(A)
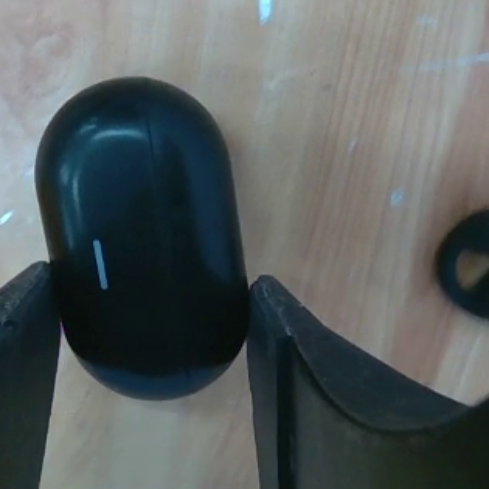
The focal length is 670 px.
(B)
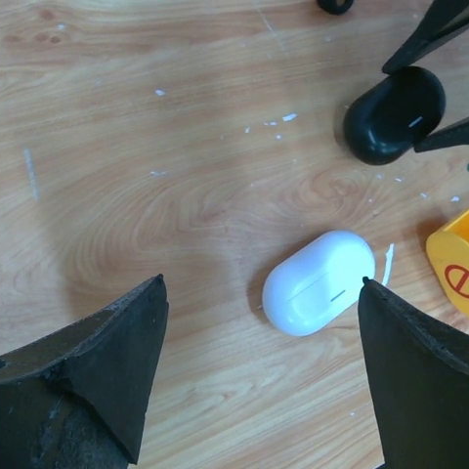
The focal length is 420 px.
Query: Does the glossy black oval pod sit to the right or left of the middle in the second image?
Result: right
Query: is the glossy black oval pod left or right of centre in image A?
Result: left
